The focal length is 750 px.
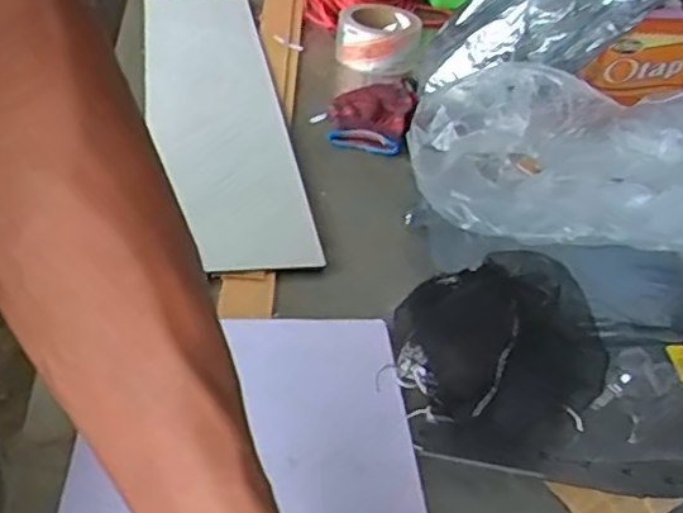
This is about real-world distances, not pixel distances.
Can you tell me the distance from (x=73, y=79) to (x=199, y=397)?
0.109 m

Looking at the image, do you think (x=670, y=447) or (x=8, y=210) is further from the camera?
(x=670, y=447)

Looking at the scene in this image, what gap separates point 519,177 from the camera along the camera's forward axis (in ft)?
2.248

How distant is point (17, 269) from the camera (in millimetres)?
239

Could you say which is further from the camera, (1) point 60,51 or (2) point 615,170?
(2) point 615,170

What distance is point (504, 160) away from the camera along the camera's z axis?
69.1 centimetres

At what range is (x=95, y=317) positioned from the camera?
237mm

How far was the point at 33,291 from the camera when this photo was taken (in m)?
0.240

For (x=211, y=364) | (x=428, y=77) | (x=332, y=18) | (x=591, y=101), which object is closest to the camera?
(x=211, y=364)

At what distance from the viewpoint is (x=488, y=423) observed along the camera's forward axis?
0.462 metres

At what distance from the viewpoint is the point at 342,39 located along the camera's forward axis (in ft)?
3.034

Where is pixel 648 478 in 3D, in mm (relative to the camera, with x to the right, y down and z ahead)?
(189, 137, 462)

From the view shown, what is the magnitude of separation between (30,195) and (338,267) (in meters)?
0.385

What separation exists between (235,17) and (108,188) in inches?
32.27

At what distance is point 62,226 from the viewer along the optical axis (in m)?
0.235

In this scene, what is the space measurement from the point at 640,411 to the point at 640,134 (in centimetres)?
24.6

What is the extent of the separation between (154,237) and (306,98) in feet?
2.048

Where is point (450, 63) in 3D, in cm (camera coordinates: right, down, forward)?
(11.6, -20.4, 79.5)

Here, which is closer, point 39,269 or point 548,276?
point 39,269

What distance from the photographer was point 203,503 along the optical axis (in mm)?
246

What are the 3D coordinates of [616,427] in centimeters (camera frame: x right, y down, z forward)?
(17.9, 11.1, 48.7)

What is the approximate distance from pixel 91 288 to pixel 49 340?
0.086ft

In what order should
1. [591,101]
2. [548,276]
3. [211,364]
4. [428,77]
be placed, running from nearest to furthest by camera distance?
[211,364] → [548,276] → [591,101] → [428,77]
